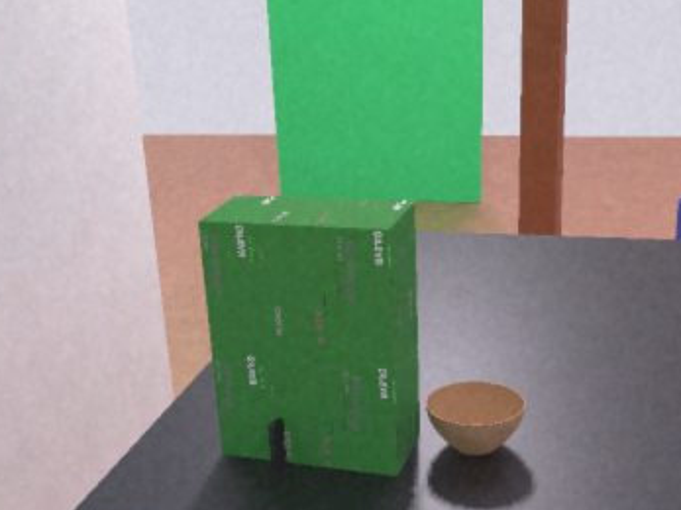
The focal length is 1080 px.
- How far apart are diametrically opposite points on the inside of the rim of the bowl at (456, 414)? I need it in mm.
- 91 millimetres.
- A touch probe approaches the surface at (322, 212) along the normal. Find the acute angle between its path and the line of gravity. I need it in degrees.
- 0°.
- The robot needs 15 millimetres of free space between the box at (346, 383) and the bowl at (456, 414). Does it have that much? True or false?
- False.
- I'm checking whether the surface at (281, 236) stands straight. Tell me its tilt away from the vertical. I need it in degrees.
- 1°.
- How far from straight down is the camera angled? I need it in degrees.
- 71°.
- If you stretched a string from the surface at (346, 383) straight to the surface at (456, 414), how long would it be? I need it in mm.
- 149 millimetres.
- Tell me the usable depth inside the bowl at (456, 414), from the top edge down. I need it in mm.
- 38 millimetres.
